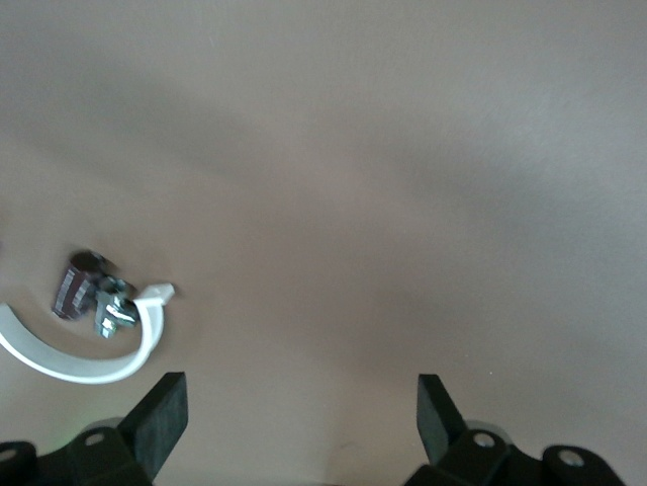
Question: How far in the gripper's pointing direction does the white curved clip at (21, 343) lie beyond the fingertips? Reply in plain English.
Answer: The forward offset of the white curved clip at (21, 343) from the gripper's fingertips along the tool axis is 21.6 centimeters.

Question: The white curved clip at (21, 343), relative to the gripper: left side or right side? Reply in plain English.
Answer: To bring the tool in line with the white curved clip at (21, 343), nudge it left.

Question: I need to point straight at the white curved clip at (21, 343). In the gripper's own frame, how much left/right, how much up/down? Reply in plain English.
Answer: In the gripper's frame, pointing the fingers straight at the white curved clip at (21, 343) calls for a shift of 29.2 centimeters to the left and 5.2 centimeters down.

